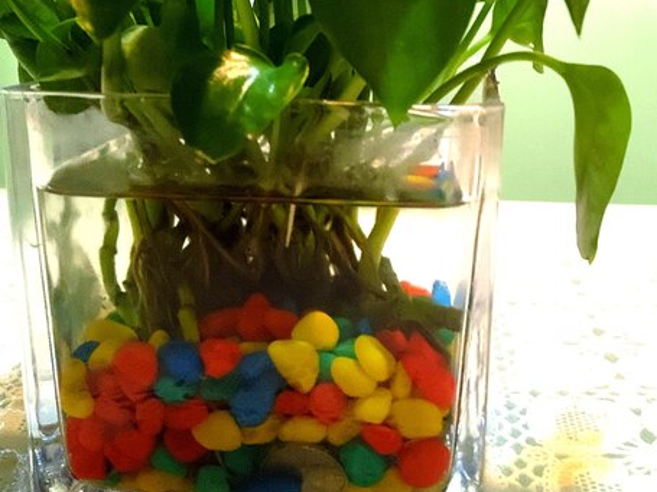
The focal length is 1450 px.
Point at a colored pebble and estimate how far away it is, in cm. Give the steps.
Location: (269, 488)
Opposite edges: (233, 491), (301, 485)
Apparent size = sqrt((301 - 233)^2 + (491 - 485)^2) = 68 px
Actual size ≈ 2.0 cm
Distance = focal length * actual size / apparent size = 1450 * 2.0 / 68 = 42.6 cm
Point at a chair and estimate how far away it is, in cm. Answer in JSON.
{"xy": [653, 82], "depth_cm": 115.0}
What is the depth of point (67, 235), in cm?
43.5
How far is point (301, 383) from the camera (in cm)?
42.1
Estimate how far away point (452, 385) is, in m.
0.438
